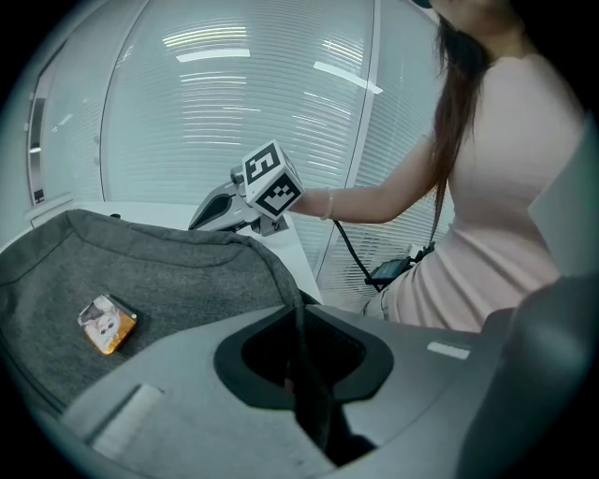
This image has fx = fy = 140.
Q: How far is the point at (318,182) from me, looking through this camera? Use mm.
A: ~486 millimetres
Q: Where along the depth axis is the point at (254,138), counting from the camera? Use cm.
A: ~38 centimetres
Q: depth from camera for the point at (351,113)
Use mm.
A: ~384 millimetres
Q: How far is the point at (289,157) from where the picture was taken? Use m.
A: ~0.43 metres
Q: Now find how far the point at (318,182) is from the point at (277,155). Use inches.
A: ~14 inches
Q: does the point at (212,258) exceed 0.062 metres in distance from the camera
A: yes
